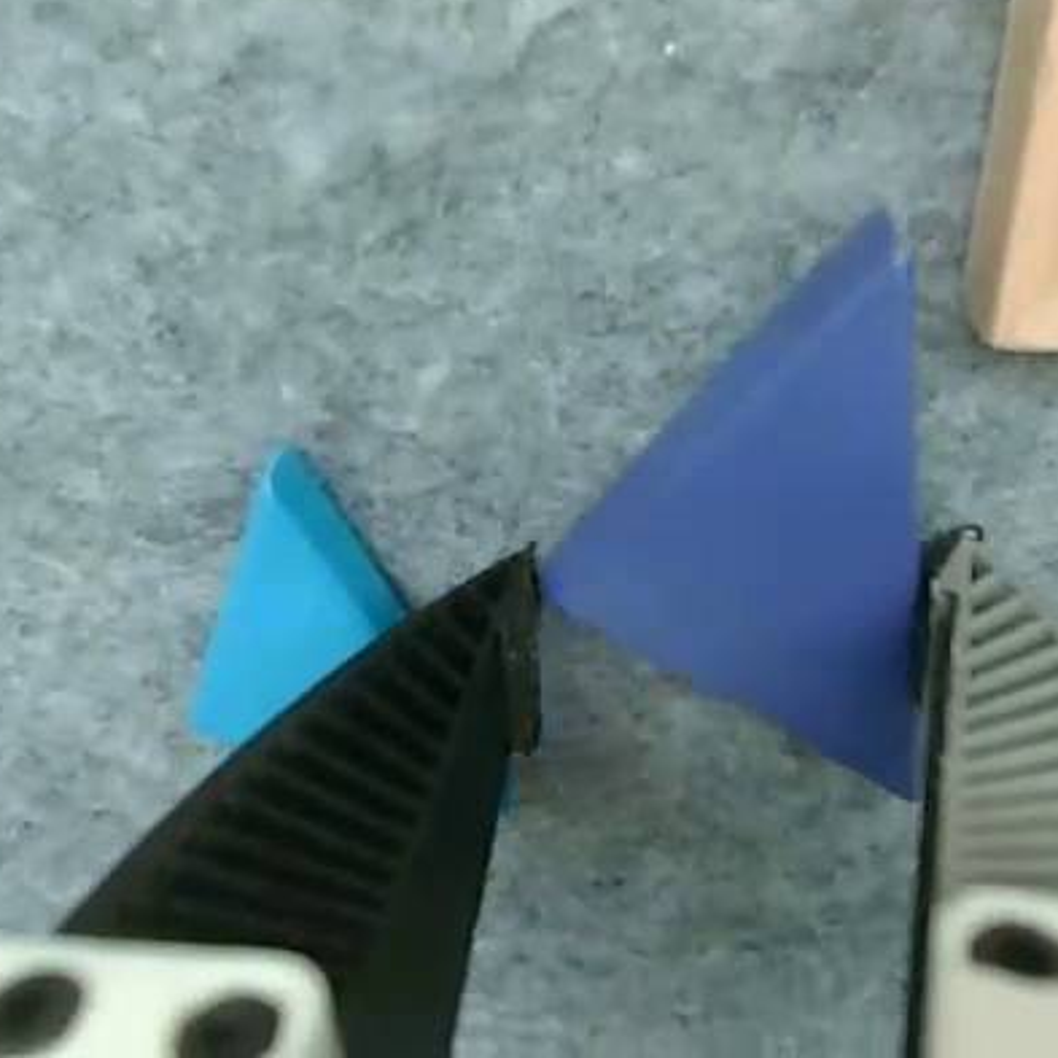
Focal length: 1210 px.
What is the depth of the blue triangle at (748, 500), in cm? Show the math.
True size ~ 2.8 cm
Opposite edges: (602, 499), (914, 503)
Size in pixels = sqrt((914 - 602)**2 + (503 - 499)**2) = 312 px
Depth = focal length * true size / size in pixels = 1210 * 2.8 / 312 = 10.9 cm
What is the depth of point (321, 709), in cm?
10.0
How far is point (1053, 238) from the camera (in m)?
0.091
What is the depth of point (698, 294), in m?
0.104
